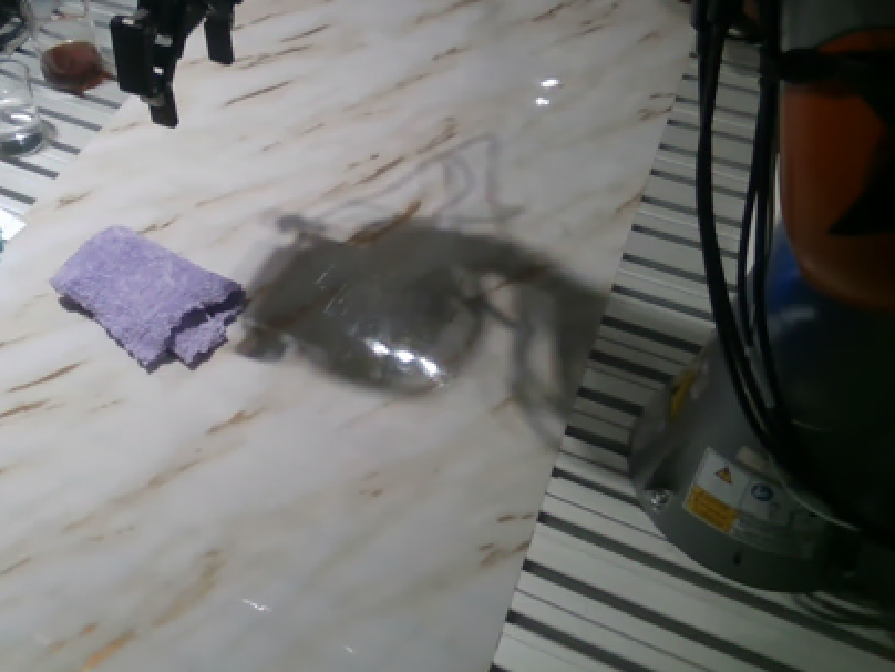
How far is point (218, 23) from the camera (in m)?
0.836
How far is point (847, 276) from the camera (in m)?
0.513
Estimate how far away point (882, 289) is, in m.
0.506
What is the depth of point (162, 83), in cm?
77.0
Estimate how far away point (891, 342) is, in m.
0.528
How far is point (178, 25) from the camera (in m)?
0.760
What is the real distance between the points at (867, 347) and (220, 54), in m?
0.545
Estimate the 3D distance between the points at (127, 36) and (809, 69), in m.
0.451
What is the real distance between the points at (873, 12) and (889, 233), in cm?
10.5
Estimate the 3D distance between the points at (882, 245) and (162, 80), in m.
0.500
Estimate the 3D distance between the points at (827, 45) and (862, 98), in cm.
3.0
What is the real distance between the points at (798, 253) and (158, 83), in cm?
46.6
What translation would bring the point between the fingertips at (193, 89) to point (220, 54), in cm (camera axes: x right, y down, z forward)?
2.0, -3.4, 1.8
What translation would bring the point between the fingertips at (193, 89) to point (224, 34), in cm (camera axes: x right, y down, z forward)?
2.6, -4.6, 0.0
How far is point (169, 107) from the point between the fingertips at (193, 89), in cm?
5.3
